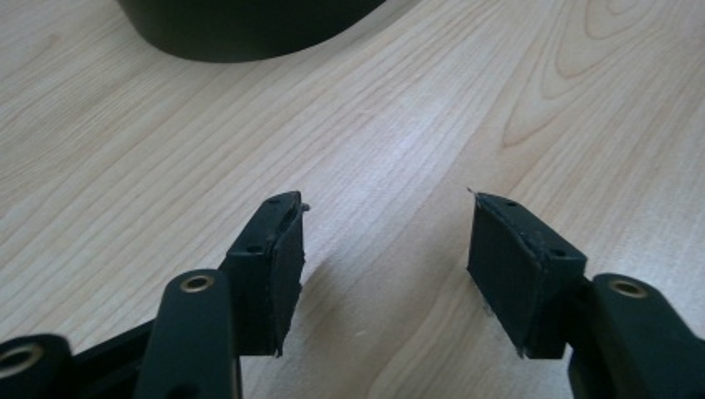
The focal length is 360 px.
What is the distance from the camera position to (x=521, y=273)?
2.89 inches

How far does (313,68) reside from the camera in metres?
0.162

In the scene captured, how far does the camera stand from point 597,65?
15.0 cm

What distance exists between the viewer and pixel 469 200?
12.3 cm

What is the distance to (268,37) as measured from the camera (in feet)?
0.524

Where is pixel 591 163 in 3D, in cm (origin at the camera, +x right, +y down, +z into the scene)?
(8.4, -1.3, 12.7)

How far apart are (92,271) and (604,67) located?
8.26 inches

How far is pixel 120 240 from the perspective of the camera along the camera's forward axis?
125 mm

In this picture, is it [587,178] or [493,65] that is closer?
[587,178]

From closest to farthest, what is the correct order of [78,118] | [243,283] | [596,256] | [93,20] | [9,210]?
[243,283], [596,256], [9,210], [78,118], [93,20]

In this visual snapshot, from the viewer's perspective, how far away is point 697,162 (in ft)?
0.404

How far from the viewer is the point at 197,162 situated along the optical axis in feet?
0.460

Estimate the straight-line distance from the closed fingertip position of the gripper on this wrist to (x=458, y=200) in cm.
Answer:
2.9

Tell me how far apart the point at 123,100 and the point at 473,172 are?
0.504 feet

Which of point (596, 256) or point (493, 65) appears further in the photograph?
point (493, 65)

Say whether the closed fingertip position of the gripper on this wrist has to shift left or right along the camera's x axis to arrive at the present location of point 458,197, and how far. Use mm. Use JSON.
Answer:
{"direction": "right", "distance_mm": 27}

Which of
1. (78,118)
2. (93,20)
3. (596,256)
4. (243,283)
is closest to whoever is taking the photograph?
(243,283)

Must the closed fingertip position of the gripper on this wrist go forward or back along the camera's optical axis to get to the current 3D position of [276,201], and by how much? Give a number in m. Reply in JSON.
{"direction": "back", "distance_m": 0.021}

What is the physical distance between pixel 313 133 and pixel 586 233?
101mm

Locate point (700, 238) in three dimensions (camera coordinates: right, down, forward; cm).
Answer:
(10.7, 1.2, 11.0)

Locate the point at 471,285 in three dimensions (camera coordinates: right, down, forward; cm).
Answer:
(3.6, 2.6, 10.9)

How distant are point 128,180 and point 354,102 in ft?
0.308

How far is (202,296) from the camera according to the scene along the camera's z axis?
0.064m

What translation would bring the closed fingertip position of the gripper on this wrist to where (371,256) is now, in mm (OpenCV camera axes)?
(-4, 11, 2)

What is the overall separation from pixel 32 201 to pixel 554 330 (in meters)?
0.176

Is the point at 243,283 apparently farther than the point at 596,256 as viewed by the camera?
No

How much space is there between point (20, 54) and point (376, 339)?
22.6 cm
